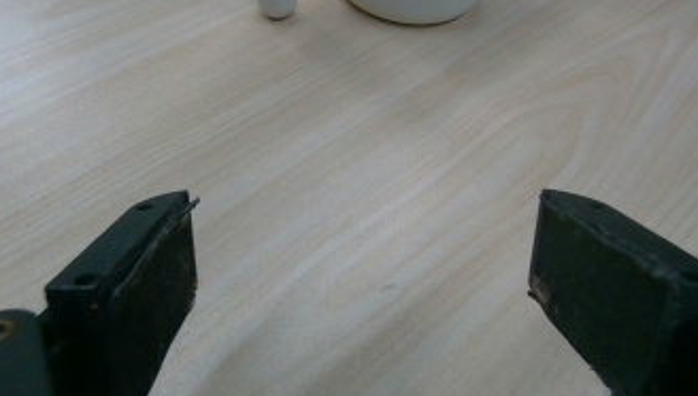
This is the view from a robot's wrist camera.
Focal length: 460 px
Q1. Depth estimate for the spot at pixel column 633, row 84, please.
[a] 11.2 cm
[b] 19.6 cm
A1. b

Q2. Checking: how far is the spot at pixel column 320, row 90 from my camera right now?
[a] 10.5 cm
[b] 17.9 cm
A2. b

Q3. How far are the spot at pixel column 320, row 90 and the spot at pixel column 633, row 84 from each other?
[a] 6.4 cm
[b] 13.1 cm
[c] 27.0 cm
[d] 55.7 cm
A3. b

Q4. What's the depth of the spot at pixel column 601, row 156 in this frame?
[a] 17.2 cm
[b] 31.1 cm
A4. a

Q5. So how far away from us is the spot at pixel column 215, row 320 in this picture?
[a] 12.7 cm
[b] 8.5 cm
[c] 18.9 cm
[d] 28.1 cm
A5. a

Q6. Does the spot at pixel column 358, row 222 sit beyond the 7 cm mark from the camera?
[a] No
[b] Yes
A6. b

